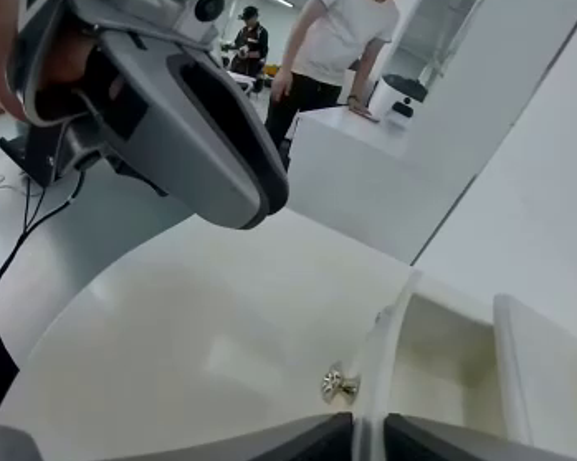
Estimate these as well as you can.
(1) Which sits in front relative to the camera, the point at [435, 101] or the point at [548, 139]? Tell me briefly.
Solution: The point at [548, 139], I think.
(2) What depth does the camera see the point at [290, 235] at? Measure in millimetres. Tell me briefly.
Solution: Estimated at 314 millimeters.
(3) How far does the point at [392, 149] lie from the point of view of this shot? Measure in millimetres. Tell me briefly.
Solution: Looks like 837 millimeters.
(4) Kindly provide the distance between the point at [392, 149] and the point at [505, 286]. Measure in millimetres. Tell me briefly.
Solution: Straight line: 649 millimeters.
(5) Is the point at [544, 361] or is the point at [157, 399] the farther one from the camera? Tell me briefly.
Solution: Looks like the point at [157, 399].
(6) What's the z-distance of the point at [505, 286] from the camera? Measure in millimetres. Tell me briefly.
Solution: 311 millimeters from the camera.
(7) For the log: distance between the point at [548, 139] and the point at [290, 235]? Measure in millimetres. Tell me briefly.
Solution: Looks like 575 millimeters.
